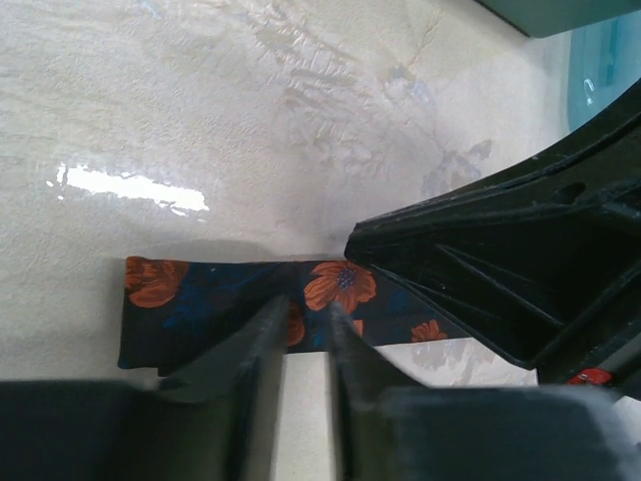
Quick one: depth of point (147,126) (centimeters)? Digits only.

14.2

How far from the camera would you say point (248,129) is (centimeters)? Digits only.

16.8

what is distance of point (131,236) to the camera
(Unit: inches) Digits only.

5.5

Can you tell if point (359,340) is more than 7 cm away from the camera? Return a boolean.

True

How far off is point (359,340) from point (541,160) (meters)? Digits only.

0.087

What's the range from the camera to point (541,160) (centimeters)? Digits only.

13.0

